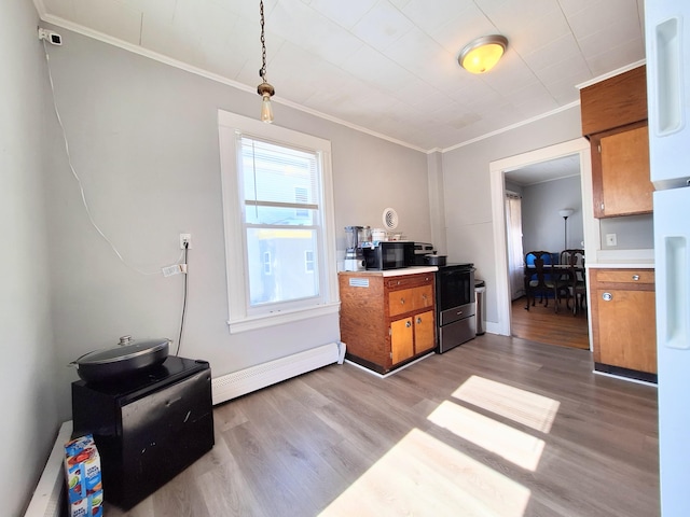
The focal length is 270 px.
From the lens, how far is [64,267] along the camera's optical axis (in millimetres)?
1604

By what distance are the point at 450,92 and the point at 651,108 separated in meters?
2.27

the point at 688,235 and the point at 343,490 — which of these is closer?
the point at 688,235

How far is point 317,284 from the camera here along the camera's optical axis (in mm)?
2799

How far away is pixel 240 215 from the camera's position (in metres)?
2.27

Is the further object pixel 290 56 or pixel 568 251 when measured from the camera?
pixel 568 251

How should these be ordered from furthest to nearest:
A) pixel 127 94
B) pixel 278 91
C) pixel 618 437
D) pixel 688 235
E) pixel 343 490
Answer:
pixel 278 91
pixel 127 94
pixel 618 437
pixel 343 490
pixel 688 235

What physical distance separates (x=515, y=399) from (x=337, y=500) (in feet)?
4.88

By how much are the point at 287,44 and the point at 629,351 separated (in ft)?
11.4

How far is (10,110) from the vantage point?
1.13 metres

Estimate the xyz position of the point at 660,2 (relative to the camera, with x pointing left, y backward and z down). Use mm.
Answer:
(-720, -621, -584)

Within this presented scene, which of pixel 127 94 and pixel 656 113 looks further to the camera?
pixel 127 94

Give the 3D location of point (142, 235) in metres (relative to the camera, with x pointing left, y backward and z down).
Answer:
(1.37, -1.85, -0.16)

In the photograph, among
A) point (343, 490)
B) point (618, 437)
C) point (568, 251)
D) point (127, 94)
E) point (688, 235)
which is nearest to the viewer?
point (688, 235)

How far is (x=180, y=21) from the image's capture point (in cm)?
166

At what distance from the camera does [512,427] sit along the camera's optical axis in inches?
66.5

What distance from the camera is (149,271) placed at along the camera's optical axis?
1864 millimetres

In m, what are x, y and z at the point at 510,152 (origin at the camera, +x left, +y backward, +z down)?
(-2.04, -3.35, -1.31)

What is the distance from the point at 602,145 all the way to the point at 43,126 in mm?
4095

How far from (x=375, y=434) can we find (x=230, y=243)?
172cm

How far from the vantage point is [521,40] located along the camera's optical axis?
76.3 inches

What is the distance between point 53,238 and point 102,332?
2.02 feet

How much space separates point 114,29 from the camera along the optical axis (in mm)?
1706
